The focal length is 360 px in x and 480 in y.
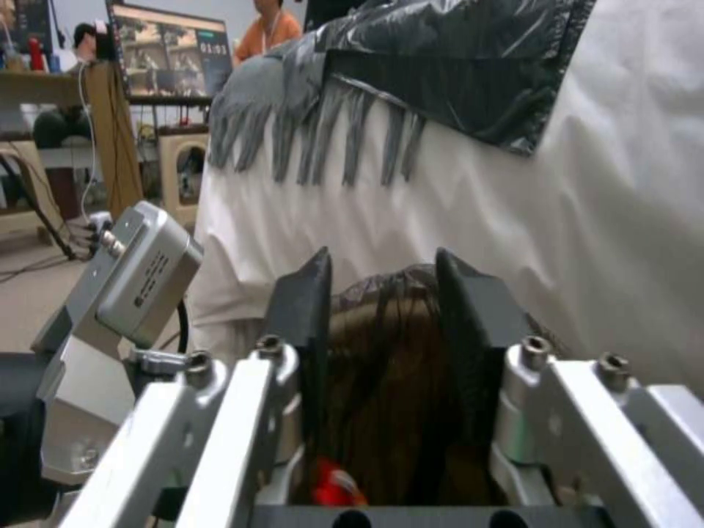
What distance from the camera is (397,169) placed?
0.401m

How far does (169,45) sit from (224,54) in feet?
0.935

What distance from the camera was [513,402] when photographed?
0.078 m

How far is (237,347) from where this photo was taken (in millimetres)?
733

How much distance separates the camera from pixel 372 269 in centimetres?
41.5

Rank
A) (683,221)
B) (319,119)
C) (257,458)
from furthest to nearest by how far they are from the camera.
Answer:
(319,119) → (683,221) → (257,458)

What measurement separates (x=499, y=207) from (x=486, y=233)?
0.83 inches

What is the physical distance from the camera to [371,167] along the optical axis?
0.427 m

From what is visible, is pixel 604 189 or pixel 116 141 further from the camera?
pixel 116 141

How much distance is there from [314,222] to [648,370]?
36.5cm

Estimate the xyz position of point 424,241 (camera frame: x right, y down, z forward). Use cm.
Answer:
(7.3, -1.7, 37.2)

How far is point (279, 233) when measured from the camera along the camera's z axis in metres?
0.537

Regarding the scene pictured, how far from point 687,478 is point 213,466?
79mm

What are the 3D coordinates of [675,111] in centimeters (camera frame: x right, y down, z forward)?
(21.8, -7.7, 24.0)

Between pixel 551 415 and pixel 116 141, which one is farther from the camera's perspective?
pixel 116 141

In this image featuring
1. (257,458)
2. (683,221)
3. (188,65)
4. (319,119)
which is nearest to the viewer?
(257,458)

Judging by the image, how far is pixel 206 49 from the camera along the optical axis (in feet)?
6.066

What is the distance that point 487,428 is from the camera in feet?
0.288

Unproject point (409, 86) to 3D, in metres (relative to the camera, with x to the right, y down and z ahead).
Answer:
(0.060, -0.143, 0.383)

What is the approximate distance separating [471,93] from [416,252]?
12.7 centimetres

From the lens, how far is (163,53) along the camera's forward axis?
1703 mm

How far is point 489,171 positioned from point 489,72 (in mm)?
66

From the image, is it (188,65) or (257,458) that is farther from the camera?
(188,65)
